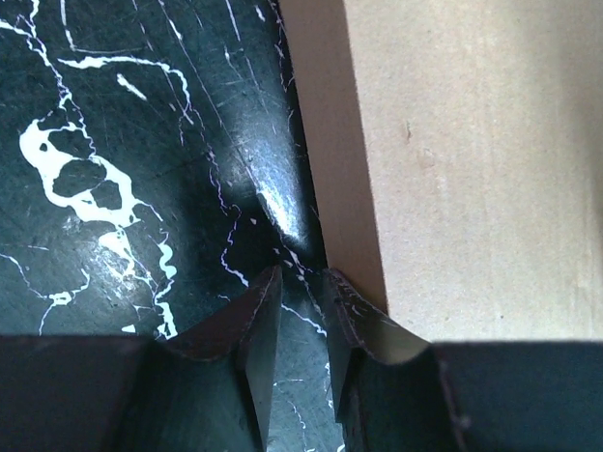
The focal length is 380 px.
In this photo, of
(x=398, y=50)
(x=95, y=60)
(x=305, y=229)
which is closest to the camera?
(x=398, y=50)

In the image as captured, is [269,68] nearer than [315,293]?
Yes

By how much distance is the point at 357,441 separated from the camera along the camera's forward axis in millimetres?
78

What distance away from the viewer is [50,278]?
0.13 meters

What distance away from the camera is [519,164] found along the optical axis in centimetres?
11.9

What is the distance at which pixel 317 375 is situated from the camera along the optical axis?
0.17 m

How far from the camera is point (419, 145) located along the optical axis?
109 millimetres

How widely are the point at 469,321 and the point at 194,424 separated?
0.326 feet

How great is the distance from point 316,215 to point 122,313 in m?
0.08

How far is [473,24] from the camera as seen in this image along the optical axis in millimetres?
104

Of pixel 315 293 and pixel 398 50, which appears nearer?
pixel 398 50

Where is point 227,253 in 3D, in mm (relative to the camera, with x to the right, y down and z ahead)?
(-29, 11, 146)

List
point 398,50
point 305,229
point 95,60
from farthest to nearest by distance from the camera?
point 305,229 → point 95,60 → point 398,50

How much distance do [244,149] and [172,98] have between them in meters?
0.03

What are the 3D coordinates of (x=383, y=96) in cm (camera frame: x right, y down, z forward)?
(2.2, -3.5, 10.2)

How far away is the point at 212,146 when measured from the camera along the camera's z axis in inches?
5.42

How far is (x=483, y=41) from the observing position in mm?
105

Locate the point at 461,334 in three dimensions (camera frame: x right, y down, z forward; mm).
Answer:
(54, 36, 125)

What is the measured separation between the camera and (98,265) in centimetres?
13.5

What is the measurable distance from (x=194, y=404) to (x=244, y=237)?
0.313ft

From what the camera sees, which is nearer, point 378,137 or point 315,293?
point 378,137

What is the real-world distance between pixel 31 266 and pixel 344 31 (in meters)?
0.13
